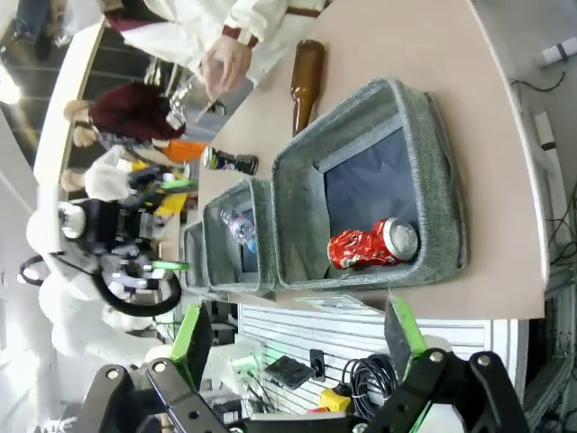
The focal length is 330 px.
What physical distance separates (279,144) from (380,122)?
33.9 cm

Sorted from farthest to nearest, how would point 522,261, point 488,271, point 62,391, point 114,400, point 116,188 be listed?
point 62,391 > point 116,188 > point 488,271 > point 522,261 > point 114,400

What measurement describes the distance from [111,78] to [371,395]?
5694 millimetres

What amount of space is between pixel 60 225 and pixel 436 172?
416mm

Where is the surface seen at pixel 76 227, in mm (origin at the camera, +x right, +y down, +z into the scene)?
(-253, 5, 332)

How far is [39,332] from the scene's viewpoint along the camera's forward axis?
345.3cm

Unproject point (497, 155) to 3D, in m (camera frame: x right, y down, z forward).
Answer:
(0.220, -0.072, 0.294)

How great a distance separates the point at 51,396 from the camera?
344.9cm

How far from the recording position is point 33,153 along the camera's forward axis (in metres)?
3.83

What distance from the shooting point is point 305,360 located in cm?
82.5

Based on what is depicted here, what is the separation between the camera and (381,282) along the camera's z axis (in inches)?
12.85

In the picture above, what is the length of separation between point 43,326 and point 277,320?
15.348 ft

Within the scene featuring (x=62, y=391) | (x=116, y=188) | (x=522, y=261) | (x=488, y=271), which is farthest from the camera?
(x=62, y=391)

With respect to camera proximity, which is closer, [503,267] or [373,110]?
[503,267]

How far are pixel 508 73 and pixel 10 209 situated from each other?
14.253 feet

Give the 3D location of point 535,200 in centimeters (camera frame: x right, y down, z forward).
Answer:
(24.0, -2.3, 25.5)

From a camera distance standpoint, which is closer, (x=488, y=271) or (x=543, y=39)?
(x=488, y=271)

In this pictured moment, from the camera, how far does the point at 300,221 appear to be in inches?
21.91

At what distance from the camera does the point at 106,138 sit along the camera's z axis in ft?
6.43

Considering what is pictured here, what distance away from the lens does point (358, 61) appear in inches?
19.51

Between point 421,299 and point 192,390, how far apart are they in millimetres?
347

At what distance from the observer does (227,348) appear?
105.4 cm
